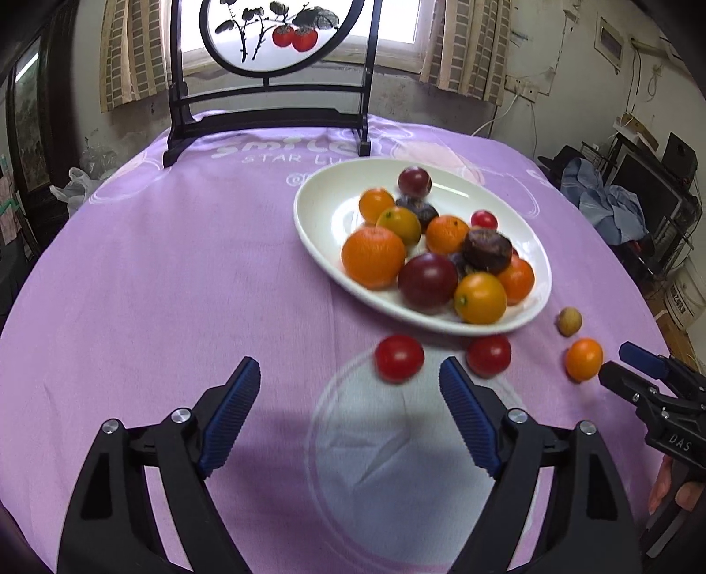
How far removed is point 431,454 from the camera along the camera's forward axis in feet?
0.442

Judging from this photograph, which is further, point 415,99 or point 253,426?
point 415,99

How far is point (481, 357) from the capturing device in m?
0.159

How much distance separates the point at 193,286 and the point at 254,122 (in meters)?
0.358

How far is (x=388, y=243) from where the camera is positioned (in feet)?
0.598

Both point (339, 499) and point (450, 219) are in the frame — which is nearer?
point (339, 499)

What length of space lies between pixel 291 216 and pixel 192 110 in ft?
3.419

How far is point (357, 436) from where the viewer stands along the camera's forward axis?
141mm

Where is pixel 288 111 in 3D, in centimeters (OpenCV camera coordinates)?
(-10.6, -31.3, 39.0)

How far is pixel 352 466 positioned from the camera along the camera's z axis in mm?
128

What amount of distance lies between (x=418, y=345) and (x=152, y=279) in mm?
223

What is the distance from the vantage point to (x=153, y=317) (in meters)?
0.171

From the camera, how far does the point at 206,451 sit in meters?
0.060

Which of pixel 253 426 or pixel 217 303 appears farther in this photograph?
pixel 217 303

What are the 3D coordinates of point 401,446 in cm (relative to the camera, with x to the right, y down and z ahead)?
(3.1, 9.1, 13.8)

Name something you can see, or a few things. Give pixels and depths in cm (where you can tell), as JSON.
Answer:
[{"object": "white oval plate", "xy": [318, 220], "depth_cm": 24.1}, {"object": "round painted panel", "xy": [282, 31]}, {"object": "small yellow-brown fruit", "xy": [569, 321], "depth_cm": 19.1}]

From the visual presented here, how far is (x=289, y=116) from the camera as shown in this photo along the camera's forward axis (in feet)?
1.299

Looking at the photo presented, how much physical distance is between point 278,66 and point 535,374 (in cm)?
52.2
